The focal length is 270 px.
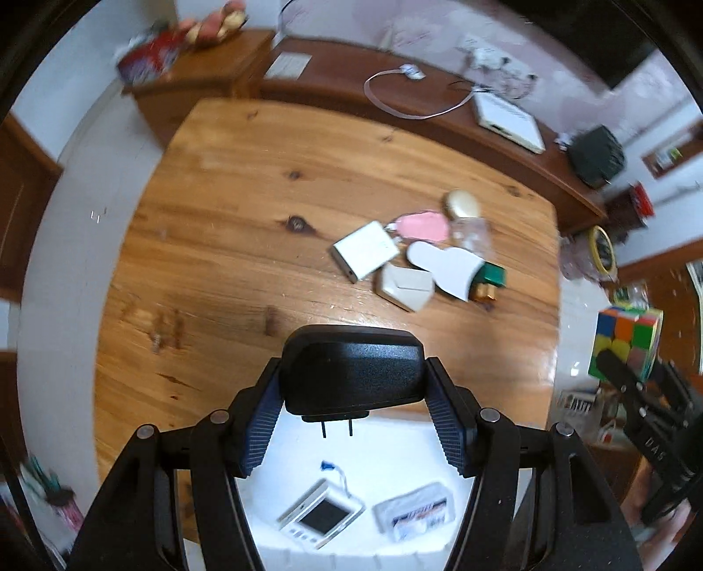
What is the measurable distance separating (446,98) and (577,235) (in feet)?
3.232

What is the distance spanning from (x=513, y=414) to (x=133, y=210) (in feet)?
4.514

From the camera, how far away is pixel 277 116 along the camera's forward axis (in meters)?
0.309

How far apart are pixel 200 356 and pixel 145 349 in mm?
75

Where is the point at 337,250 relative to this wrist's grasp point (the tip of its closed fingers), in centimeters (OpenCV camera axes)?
(-1.5, -7.8, 13.5)

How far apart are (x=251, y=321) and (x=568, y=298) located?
1.551m

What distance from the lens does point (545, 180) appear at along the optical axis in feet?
2.803

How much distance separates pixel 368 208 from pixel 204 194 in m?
0.201

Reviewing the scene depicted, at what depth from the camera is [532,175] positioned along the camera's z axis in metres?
0.850

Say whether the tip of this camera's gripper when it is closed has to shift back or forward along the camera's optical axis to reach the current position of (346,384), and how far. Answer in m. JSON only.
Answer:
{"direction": "back", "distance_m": 0.032}

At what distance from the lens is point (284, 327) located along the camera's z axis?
0.875ft

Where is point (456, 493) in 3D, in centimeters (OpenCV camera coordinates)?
(13.6, 26.1, 26.2)

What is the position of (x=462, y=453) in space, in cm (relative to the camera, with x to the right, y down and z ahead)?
(3.2, 4.7, 6.5)

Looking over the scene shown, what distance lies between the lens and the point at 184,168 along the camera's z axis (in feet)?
0.898

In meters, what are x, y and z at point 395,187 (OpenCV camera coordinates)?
(0.054, -0.134, 0.319)

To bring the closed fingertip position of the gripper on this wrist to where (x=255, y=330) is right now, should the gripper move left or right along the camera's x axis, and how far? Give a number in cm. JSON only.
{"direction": "left", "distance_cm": 9.9}

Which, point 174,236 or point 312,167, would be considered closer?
point 174,236

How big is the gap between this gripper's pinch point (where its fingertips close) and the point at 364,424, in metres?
0.166

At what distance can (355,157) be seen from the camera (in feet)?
1.039

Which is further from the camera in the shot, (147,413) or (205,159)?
(205,159)

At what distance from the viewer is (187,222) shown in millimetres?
265

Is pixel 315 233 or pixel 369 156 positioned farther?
pixel 369 156

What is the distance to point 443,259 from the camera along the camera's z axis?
28.1cm

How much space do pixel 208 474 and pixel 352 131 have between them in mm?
386

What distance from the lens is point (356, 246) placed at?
26.8 centimetres
